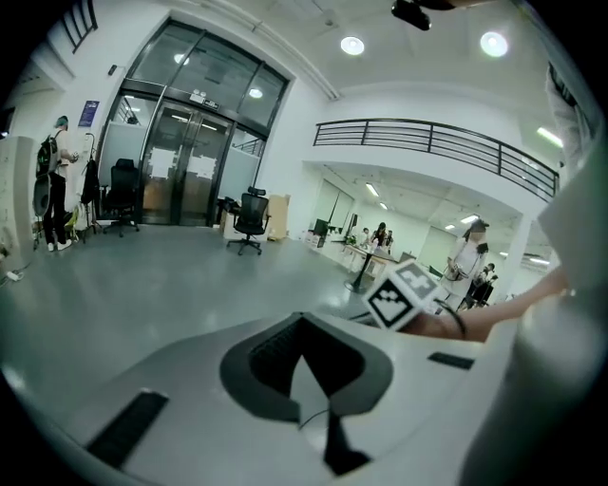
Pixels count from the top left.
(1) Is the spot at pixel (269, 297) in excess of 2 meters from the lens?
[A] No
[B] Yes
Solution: A
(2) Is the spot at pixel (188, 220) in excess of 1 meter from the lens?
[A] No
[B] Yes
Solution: B
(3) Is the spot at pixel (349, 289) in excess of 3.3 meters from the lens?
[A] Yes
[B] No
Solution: B
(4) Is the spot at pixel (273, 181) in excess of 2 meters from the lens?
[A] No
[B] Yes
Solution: B
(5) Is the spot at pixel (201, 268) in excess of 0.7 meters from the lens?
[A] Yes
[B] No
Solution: A
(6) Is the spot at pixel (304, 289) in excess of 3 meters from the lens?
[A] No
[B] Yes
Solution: A
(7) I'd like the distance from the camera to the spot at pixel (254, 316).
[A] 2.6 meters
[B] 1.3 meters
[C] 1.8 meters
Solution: B
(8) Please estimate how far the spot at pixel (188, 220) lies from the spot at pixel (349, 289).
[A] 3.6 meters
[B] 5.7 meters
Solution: A
